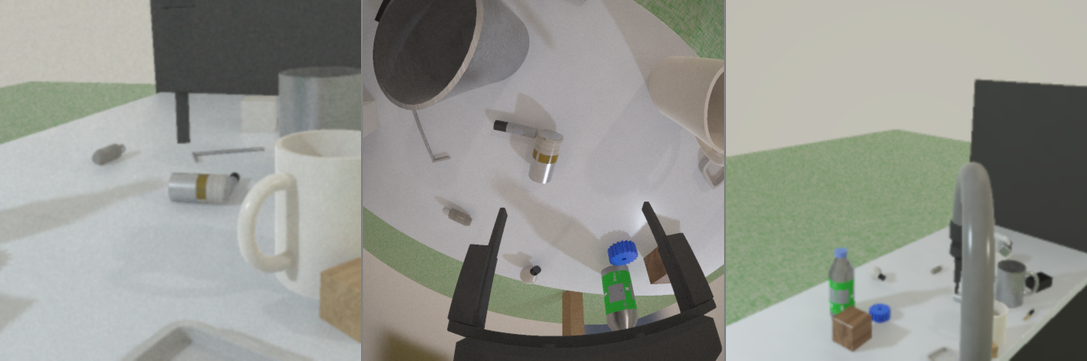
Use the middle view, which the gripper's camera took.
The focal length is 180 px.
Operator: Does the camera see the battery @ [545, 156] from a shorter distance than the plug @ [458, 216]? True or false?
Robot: true
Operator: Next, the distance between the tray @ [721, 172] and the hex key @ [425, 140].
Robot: around 0.418 m
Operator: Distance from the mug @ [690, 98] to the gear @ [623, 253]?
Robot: around 0.254 m
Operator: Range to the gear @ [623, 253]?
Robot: around 0.259 m
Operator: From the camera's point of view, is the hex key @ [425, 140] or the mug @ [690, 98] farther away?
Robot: the hex key
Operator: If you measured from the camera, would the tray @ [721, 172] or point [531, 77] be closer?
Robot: point [531, 77]
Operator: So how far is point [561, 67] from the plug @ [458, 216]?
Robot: around 0.243 m
